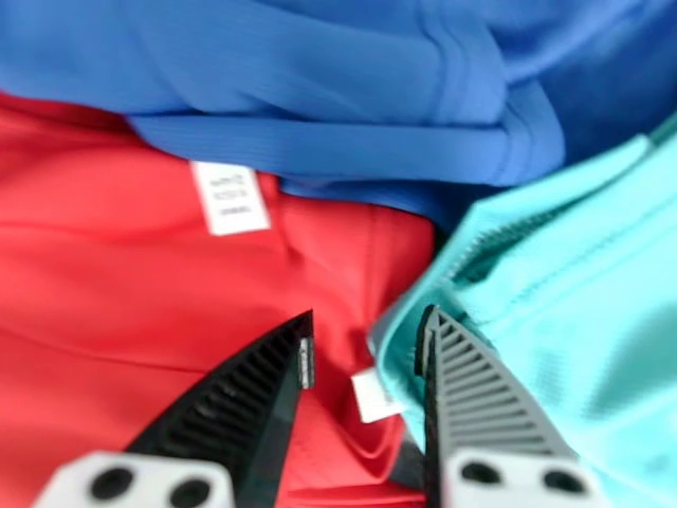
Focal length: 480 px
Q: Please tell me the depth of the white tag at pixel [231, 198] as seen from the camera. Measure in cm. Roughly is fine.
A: I'd estimate 11 centimetres.
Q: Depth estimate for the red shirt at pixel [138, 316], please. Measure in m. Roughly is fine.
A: It's about 0.12 metres away.
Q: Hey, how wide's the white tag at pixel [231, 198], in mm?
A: Around 14 millimetres, I'd say.
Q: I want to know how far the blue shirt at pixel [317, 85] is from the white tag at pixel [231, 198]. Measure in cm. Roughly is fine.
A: My estimate is 3 centimetres.
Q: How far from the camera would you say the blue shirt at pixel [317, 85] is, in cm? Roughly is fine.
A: I'd say 10 centimetres.
